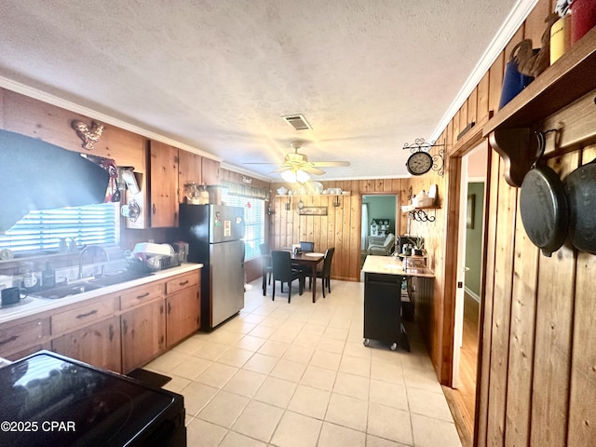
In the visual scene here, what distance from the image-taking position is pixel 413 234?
4.52 metres

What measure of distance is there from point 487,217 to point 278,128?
6.53ft

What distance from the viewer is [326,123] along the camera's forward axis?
2.45 m

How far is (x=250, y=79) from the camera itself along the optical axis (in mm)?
1678

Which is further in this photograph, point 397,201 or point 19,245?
point 397,201

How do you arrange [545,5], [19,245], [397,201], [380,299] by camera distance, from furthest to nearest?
[397,201] > [380,299] > [19,245] > [545,5]

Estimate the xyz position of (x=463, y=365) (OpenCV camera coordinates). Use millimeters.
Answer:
(1701, 1461, 2580)

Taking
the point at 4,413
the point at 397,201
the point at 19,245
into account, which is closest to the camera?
the point at 4,413

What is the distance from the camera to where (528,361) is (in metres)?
0.98

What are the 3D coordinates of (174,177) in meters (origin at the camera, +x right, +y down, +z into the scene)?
(-1.57, -0.59, 3.19)

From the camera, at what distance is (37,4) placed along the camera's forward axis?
1.09 m

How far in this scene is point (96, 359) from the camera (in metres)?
2.05

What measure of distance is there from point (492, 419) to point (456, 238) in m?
1.27

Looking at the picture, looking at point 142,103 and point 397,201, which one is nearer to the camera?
point 142,103

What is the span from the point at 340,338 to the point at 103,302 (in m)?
2.47

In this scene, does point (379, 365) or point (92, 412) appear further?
point (379, 365)

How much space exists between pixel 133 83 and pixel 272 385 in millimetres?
2607

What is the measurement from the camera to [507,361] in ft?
3.73

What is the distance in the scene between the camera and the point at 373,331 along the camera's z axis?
284 cm

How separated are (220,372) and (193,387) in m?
0.27

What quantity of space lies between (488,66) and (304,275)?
3.93 meters

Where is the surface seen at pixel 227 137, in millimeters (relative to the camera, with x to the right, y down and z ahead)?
(-823, -1009, 2936)

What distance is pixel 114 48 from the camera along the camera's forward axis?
1.38 metres
